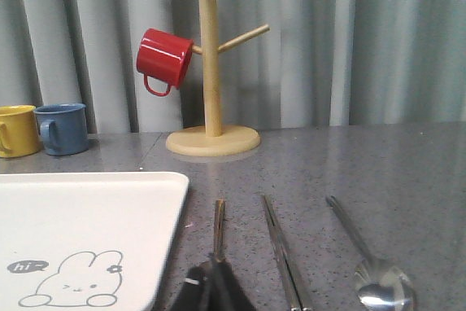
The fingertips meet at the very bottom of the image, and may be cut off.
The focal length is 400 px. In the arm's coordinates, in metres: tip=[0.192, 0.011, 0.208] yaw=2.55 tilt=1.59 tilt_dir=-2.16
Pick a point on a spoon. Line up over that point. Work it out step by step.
Spoon: pixel (381, 285)
Spot straight below the gripper: below the picture
Gap right in the picture ≈ 0.110 m
Gap up in the picture ≈ 0.138 m
Picture right, in the arm's axes = (cos(yaw), sin(yaw)) = (cos(2.55), sin(2.55)) = (-0.830, 0.558)
Picture up, in the arm's axes = (-sin(yaw), cos(yaw)) = (-0.558, -0.830)
Move = gap right × picture right + gap up × picture up = 0.110 × (-0.830, 0.558) + 0.138 × (-0.558, -0.830) = (-0.168, -0.053) m
Goal = tip + move = (0.192, 0.011) + (-0.168, -0.053) = (0.024, -0.042) m
Length of the move = √((-0.168)² + (-0.053)²) = 0.176 m
Already lined up (within 0.02 m)? 0.176 ≥ 0.02, so no
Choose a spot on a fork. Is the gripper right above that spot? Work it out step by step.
Fork: pixel (219, 224)
Spot straight below the gripper: below the picture
Gap right in the picture ≈ 0.005 m
Gap up in the picture ≈ 0.237 m
Picture right, in the arm's axes = (cos(yaw), sin(yaw)) = (cos(2.55), sin(2.55)) = (-0.830, 0.558)
Picture up, in the arm's axes = (-sin(yaw), cos(yaw)) = (-0.558, -0.830)
Move = gap right × picture right + gap up × picture up = 0.005 × (-0.830, 0.558) + 0.237 × (-0.558, -0.830) = (-0.136, -0.194) m
Goal = tip + move = (0.192, 0.011) + (-0.136, -0.194) = (0.056, -0.183) m
Length of the move = √((-0.136)² + (-0.194)²) = 0.237 m
Lined up (within 0.02 m)? 0.237 ≥ 0.02, so no
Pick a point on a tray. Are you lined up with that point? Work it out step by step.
Tray: pixel (68, 221)
Spot straight below the gripper: below the picture
Gap right in the picture ≈ -0.142 m
Gap up in the picture ≈ 0.255 m
Picture right, in the arm's axes = (cos(yaw), sin(yaw)) = (cos(2.55), sin(2.55)) = (-0.830, 0.558)
Picture up, in the arm's axes = (-sin(yaw), cos(yaw)) = (-0.558, -0.830)
Move = gap right × picture right + gap up × picture up = -0.142 × (-0.830, 0.558) + 0.255 × (-0.558, -0.830) = (-0.024, -0.291) m
Goal = tip + move = (0.192, 0.011) + (-0.024, -0.291) = (0.168, -0.280) m
Length of the move = √((-0.024)² + (-0.291)²) = 0.292 m
Lined up (within 0.02 m)? 0.292 ≥ 0.02, so no
